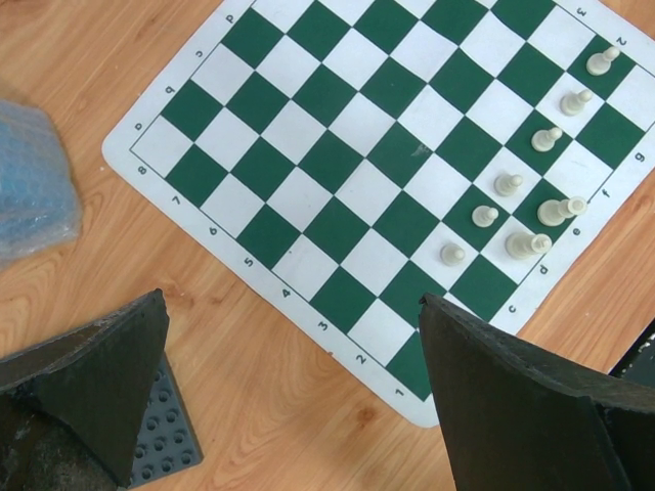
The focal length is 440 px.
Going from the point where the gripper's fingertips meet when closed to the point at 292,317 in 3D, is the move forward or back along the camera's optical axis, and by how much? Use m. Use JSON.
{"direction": "forward", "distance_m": 0.183}

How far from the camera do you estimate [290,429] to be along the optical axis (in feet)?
1.078

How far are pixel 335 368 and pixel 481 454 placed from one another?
23.5cm

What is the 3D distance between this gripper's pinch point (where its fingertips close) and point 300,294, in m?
0.186

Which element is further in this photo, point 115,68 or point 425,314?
point 115,68

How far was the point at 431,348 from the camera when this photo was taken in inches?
5.48

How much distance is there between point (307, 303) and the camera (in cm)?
33.3

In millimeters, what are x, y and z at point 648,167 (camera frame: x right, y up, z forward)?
(236, 58, 342)

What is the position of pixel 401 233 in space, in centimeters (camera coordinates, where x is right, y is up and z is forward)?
(5.5, 0.9, 33.7)

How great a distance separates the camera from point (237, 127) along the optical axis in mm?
341

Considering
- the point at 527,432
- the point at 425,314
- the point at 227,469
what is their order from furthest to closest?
the point at 227,469 > the point at 425,314 > the point at 527,432

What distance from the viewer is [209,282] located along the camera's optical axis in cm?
33.4

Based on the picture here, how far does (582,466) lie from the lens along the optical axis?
69mm

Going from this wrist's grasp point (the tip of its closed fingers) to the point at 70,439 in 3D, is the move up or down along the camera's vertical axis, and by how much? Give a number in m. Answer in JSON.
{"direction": "down", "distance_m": 0.019}

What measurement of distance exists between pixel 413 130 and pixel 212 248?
178 millimetres

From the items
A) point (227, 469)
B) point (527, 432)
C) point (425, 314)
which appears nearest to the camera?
point (527, 432)

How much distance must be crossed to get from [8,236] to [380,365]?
0.932 feet

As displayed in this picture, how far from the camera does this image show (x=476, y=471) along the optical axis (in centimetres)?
10.6

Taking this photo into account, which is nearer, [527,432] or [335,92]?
[527,432]

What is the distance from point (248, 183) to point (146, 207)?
0.082m

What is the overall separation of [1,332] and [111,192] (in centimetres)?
14.1

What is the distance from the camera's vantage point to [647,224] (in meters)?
0.341

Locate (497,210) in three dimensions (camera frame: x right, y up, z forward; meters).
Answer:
(0.126, 0.026, 0.338)

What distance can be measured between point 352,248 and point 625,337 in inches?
8.24

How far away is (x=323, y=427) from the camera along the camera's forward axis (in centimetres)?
32.9

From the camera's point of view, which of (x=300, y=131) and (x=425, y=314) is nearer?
(x=425, y=314)

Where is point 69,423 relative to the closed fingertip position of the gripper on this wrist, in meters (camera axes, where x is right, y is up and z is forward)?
(-0.038, -0.016, -0.068)
